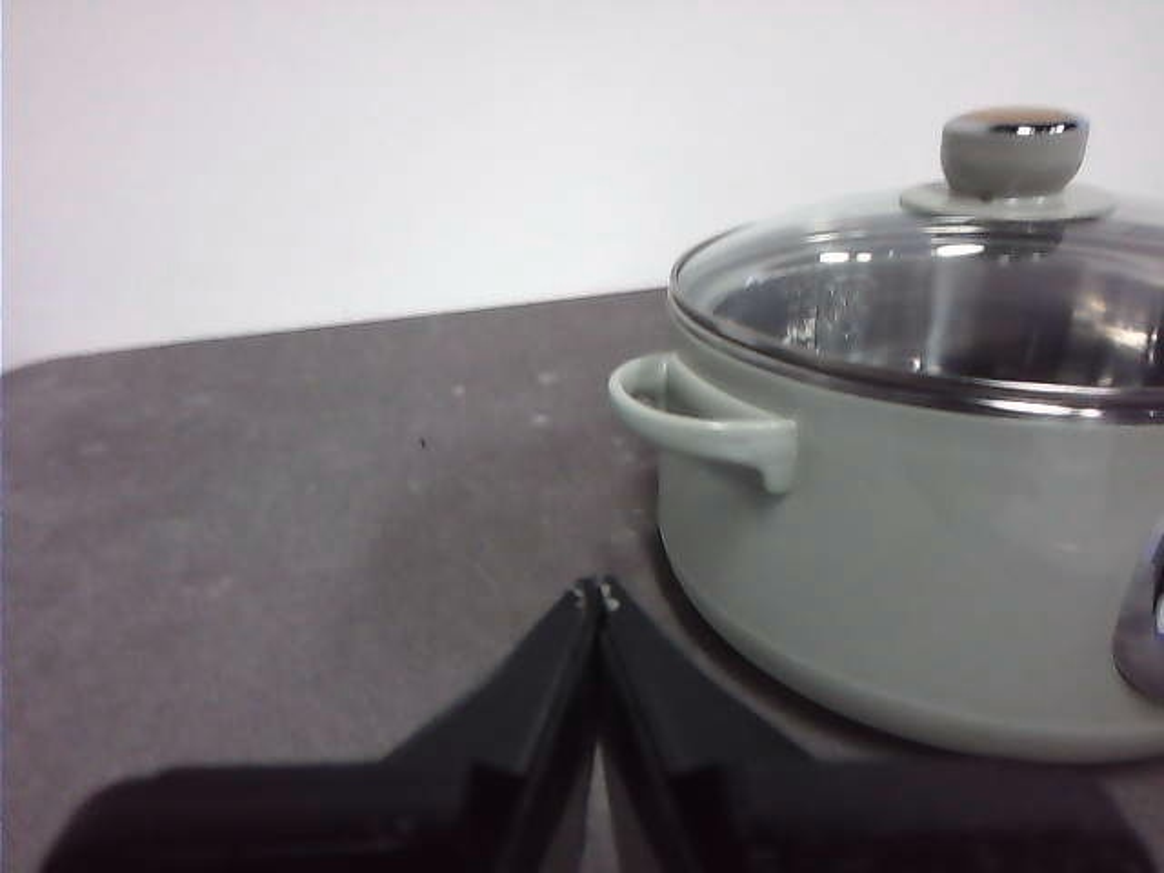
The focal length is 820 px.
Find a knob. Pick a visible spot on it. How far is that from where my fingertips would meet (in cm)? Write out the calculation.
Where the fingertips would meet: pixel (595, 604), depth ≈ 13.3 cm
Knob: pixel (1008, 150), depth ≈ 27.1 cm
Forward = object depth - fingertip depth = 27.1 - 13.3 = 13.8 cm
Right of the fingertips ≈ 13.5 cm
Down from the fingertips ≈ -12.1 cm
Straight-line distance = √(forward² + right² + down²) = √(13.8² + 13.5² + (-12.1)²) = 22.8 cm
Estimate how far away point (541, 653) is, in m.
0.103
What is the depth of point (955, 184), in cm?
29.4
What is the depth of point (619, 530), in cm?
42.1
